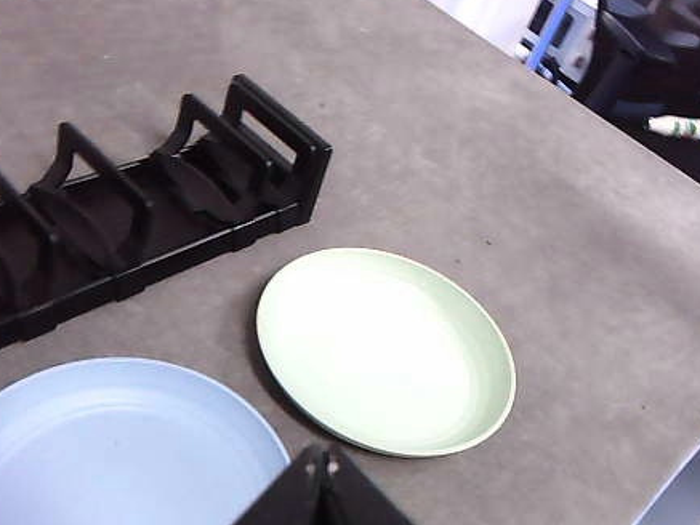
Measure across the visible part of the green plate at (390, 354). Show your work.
Real span ≈ 20.3 cm
Edges: (263, 292), (507, 413)
Span in the image = sqrt((507 - 263)^2 + (413 - 292)^2) = 272 px
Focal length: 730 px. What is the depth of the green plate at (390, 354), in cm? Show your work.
Depth = focal length * real span / span in the image = 730 * 20.3 / 272 = 54.5 cm
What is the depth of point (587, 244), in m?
0.744
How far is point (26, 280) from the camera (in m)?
0.478
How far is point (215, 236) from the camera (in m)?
0.570
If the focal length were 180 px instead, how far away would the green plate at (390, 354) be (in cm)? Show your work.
Depth = focal length * real span / span in the image = 180 * 20.3 / 272 = 13.4 cm
